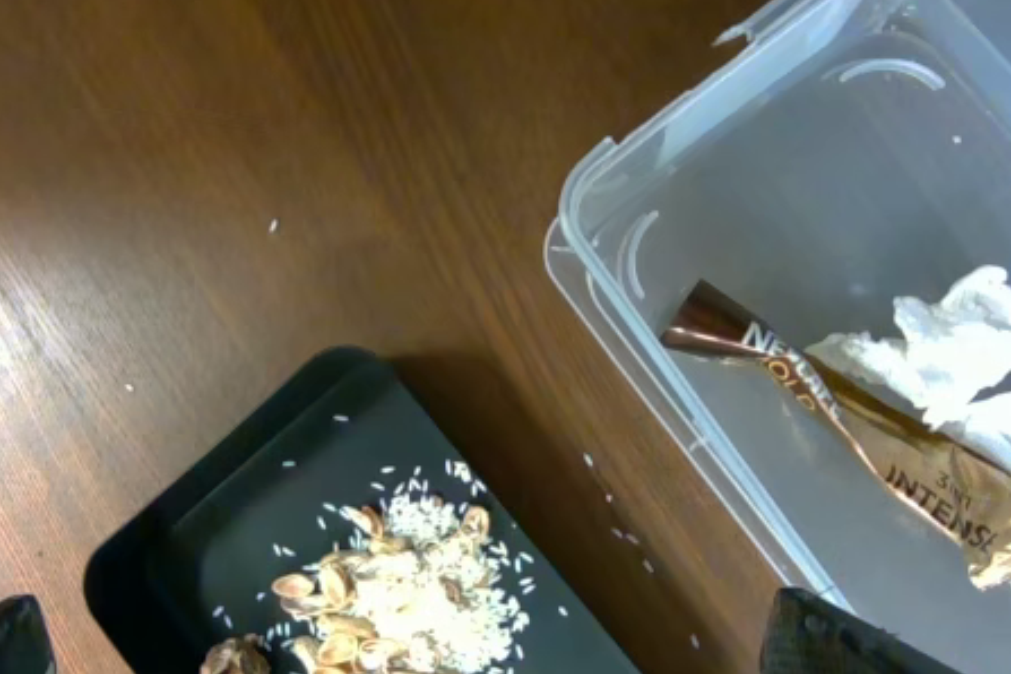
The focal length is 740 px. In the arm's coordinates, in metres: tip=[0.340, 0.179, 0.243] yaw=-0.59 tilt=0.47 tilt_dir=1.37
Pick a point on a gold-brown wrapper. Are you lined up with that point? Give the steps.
Gold-brown wrapper: pixel (1007, 521)
Going straight down, the gripper lands at: (512, 436)
Gap right in the picture ≈ 0.187 m
Gap up in the picture ≈ -0.023 m
Picture right, in the arm's axes = (cos(yaw), sin(yaw)) = (cos(-0.59), sin(-0.59)) = (0.831, -0.556)
Picture up, in the arm's axes = (-sin(yaw), cos(yaw)) = (0.556, 0.831)
Move = gap right · picture right + gap up · picture up = 0.187 · (0.831, -0.556) + (-0.023) · (0.556, 0.831) = (0.143, -0.123) m
New position = tip + move = (0.340, 0.179) + (0.143, -0.123) = (0.483, 0.056) m
Length of the move = √(0.143² + (-0.123)²) = 0.189 m
Lined up (within 0.02 m)? 0.189 ≥ 0.02, so no
